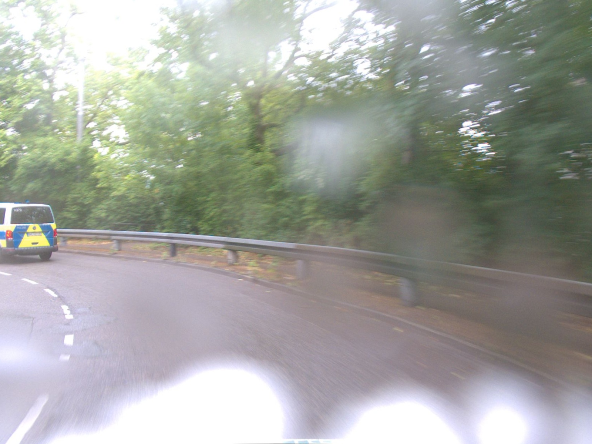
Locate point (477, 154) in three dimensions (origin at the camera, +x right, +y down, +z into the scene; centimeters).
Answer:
(390, -139, 1299)

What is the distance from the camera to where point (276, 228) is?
18488 millimetres

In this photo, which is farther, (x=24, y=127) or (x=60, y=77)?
(x=60, y=77)

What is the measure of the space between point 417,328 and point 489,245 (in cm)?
523

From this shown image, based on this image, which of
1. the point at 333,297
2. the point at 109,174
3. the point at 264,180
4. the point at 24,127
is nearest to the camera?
the point at 333,297

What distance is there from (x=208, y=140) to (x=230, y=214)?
4.78 metres

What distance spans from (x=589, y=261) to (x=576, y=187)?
1.05 metres

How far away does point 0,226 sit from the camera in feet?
64.8

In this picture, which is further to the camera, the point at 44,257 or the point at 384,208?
the point at 44,257

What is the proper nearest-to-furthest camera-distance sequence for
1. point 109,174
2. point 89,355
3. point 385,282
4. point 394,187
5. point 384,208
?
point 89,355
point 385,282
point 394,187
point 384,208
point 109,174

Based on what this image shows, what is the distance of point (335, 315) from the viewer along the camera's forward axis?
8.95 meters

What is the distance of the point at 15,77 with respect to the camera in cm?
3223

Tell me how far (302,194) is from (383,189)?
4.39m

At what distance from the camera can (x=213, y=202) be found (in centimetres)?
2191

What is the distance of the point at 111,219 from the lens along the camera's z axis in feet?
93.0

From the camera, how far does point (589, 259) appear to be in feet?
28.6

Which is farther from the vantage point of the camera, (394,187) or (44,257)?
(44,257)

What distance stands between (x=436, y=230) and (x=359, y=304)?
11.7 ft

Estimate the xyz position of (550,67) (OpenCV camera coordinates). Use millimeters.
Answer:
(3296, -1904, 7818)

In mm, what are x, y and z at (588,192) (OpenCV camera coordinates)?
(4276, -410, 8851)

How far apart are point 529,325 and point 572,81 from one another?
12.2ft

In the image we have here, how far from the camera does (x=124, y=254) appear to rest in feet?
68.1

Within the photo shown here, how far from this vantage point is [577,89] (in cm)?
770
